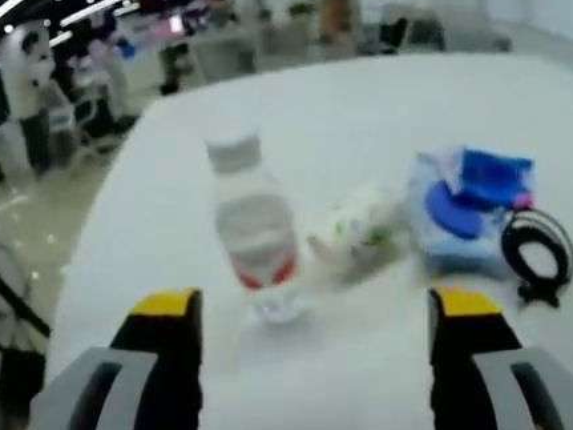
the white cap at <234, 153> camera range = 15 cm
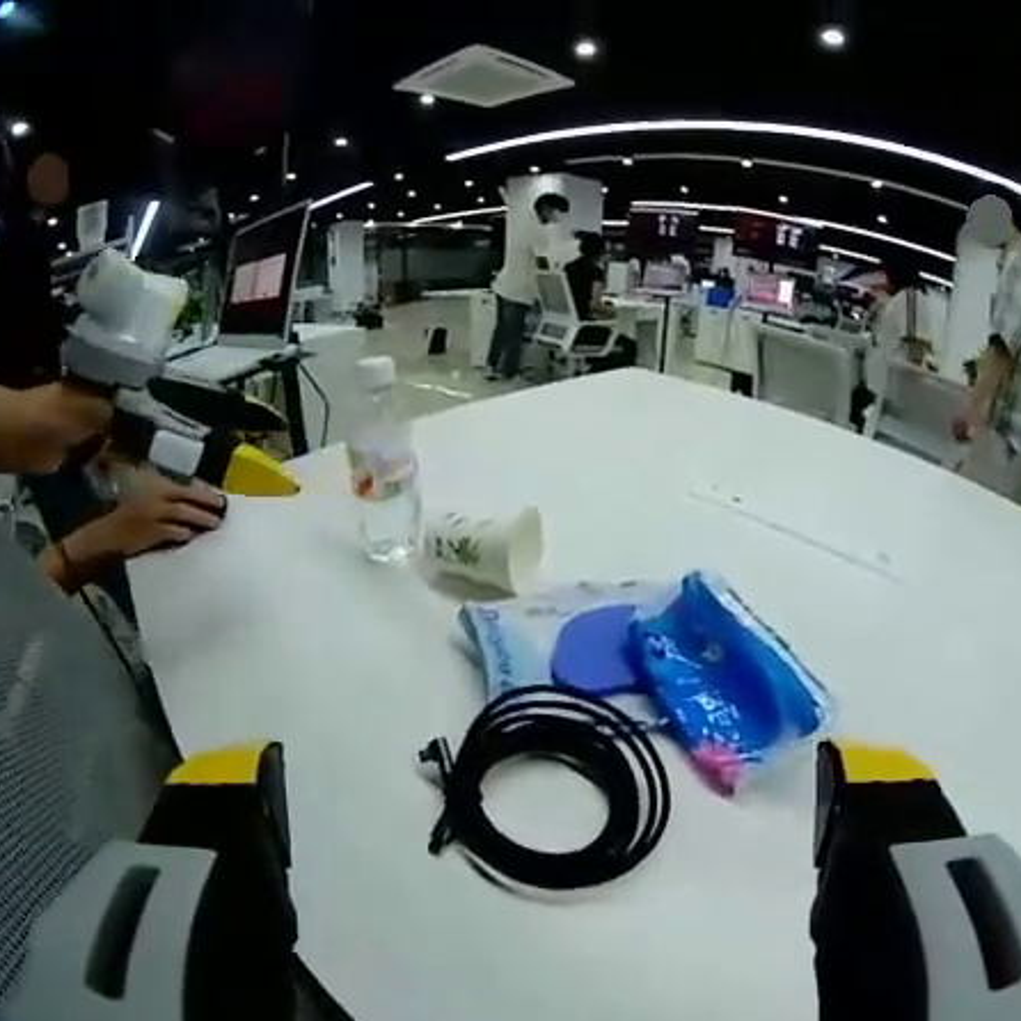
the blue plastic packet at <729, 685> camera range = 28 cm
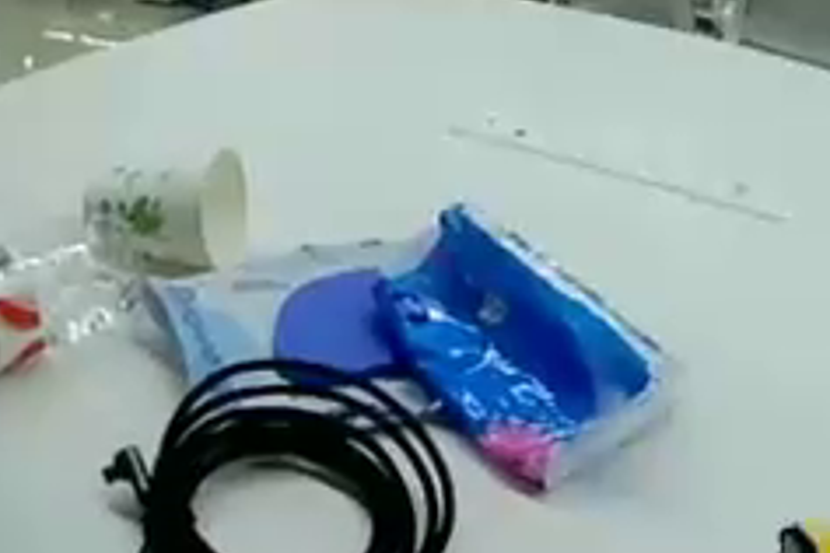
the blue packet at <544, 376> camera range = 32 cm
